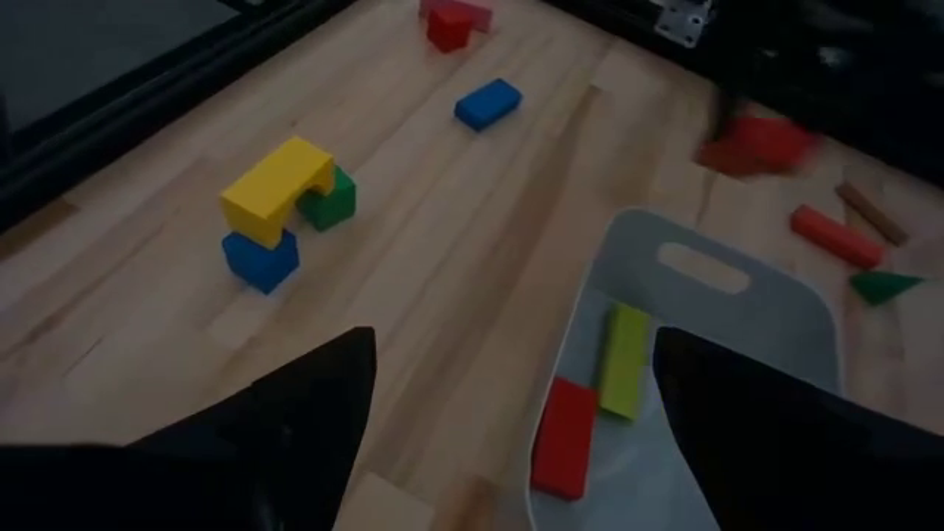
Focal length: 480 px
If someone wants the gripper to back off from the yellow-green bar at (623, 359), which way, right or left, should they move it in the camera's view?
=> Left
If a plan requires the yellow-green bar at (623, 359) to be left of the gripper in the camera view, is that requirement met?
=> No
